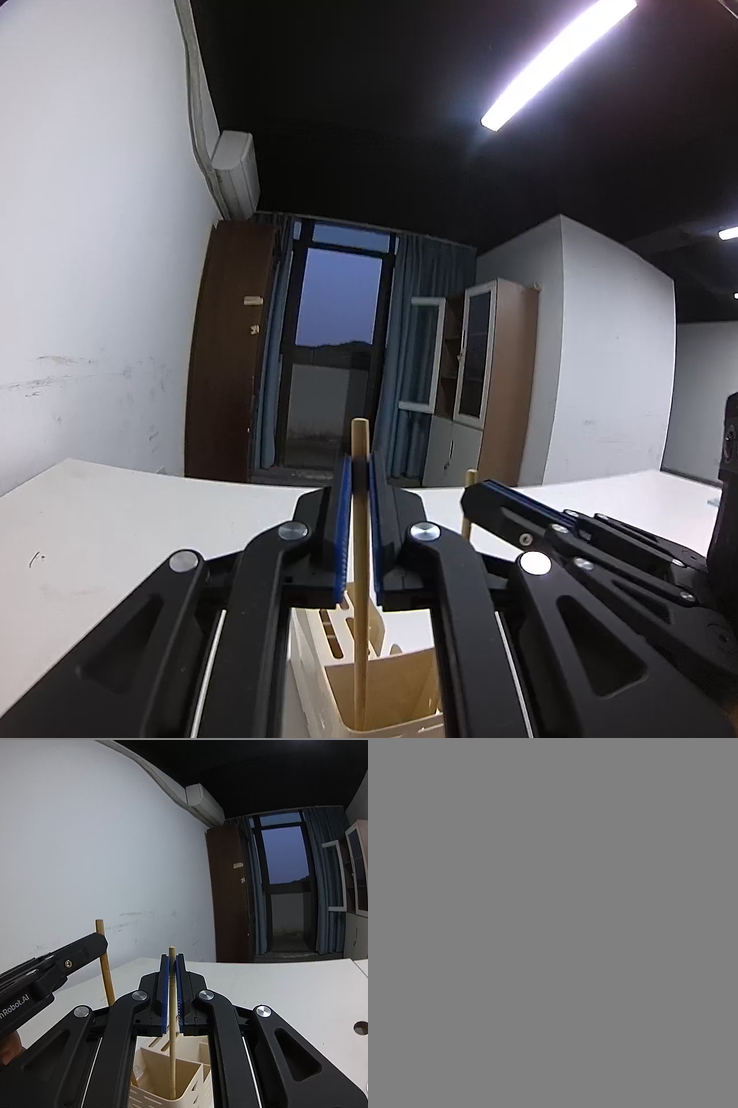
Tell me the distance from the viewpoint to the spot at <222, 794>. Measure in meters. 2.23
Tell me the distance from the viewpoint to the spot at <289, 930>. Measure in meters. 2.82
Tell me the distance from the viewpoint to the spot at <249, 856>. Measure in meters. 2.60
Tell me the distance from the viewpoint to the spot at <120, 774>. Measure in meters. 0.97
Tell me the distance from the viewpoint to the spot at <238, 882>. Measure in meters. 2.11
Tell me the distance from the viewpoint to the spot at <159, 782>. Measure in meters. 1.37
